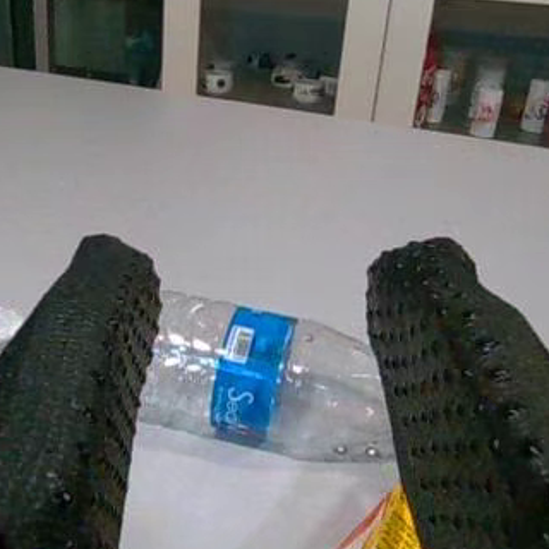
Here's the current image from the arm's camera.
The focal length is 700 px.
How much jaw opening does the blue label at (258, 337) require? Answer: 0.9 in.
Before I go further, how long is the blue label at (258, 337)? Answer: 1.9 in.
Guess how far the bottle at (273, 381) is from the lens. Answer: 10.2 in.
